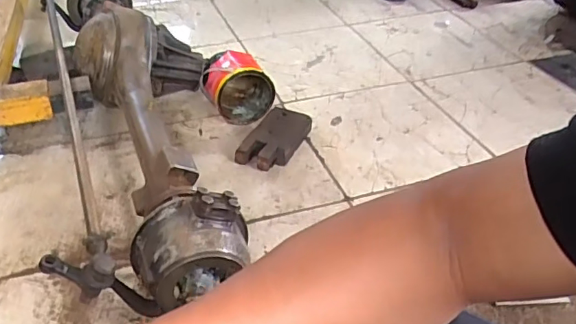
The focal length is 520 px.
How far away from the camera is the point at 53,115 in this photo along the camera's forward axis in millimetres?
1140

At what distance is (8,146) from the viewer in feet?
3.940

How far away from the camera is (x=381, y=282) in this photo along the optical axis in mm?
312

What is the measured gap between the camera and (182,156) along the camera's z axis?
36.64 inches

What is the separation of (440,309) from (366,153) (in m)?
0.919

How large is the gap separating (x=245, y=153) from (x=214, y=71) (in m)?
0.227

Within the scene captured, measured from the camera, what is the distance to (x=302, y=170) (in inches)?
46.25

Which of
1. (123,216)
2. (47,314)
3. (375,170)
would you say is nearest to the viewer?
(47,314)

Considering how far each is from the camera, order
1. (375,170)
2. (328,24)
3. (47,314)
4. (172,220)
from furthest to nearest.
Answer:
1. (328,24)
2. (375,170)
3. (47,314)
4. (172,220)

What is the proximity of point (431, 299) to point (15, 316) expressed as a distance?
81.0cm

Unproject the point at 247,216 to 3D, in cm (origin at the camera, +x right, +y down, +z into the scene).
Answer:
(-8.7, 11.4, 109.1)

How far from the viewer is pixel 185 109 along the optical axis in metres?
1.395

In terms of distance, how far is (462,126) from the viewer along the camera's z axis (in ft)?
4.138

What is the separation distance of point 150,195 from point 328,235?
2.173ft

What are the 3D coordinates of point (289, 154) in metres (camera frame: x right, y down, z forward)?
(0.001, -0.017, 1.163)

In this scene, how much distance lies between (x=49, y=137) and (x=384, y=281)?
44.17 inches

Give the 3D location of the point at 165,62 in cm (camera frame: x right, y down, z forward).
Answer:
(-30.7, -24.9, 126.0)

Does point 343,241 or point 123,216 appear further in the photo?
point 123,216

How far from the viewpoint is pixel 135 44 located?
45.00 inches

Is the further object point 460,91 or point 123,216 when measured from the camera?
point 460,91

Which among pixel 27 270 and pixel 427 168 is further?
pixel 427 168

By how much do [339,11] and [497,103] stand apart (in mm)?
586

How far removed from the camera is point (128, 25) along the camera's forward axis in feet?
3.836
